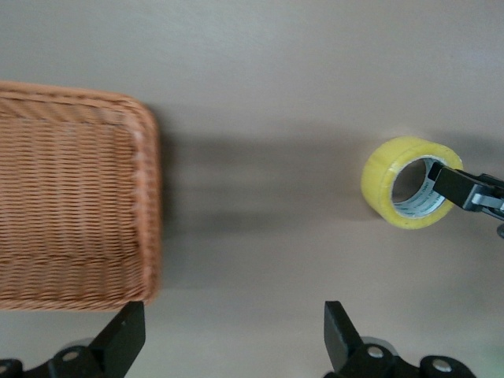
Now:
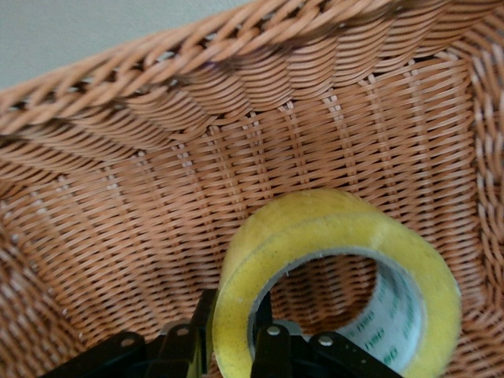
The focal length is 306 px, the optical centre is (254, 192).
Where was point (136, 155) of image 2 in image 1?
out of view
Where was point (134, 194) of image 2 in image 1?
out of view
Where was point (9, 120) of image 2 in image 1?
out of view
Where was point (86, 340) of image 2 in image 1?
out of view
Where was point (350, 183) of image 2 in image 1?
[73, 168]
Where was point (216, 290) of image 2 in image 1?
on the gripper
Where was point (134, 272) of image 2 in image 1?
out of view
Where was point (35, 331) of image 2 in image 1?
out of view
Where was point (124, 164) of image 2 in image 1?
out of view
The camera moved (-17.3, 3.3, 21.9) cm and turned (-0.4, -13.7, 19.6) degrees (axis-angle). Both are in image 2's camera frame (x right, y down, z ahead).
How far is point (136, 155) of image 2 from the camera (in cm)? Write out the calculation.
Same point in image 1: out of view, so can't triangulate
Depth ~ 16.8 cm
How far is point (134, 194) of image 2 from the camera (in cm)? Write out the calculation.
Same point in image 1: out of view, so can't triangulate
Depth ~ 17.5 cm
